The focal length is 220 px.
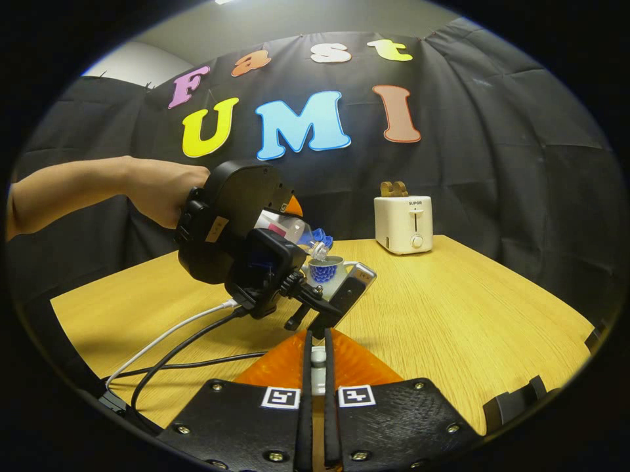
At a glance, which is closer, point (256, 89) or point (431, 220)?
point (431, 220)

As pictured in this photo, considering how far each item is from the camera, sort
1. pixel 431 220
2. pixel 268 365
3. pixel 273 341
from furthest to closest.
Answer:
1. pixel 431 220
2. pixel 273 341
3. pixel 268 365

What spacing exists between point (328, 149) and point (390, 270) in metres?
0.515

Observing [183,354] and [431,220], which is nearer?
[183,354]

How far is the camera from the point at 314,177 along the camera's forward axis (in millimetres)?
708

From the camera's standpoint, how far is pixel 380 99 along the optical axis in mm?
617

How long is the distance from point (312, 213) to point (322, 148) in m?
0.268

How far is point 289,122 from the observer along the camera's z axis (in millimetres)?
680

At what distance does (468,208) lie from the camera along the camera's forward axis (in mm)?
627

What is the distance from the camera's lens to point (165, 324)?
24.1 cm

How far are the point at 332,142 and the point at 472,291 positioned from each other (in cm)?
66.0

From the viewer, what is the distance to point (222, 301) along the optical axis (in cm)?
33.5

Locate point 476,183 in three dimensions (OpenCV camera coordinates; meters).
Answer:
(0.605, -0.231, 0.598)

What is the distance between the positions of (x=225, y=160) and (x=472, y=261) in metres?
0.889

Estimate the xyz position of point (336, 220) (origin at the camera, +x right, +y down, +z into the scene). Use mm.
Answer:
(77, -61, 729)

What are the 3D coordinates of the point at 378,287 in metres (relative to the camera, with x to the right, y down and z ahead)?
(0.110, 0.101, 0.343)

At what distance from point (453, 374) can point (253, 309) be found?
0.648 feet

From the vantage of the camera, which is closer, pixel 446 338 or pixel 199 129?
pixel 446 338

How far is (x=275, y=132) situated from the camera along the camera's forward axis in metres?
0.693

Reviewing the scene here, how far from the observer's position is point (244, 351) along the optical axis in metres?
0.199

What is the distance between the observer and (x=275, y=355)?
99 mm

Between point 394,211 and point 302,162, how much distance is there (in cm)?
39.0

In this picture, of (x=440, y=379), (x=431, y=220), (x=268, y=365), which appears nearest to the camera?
(x=268, y=365)
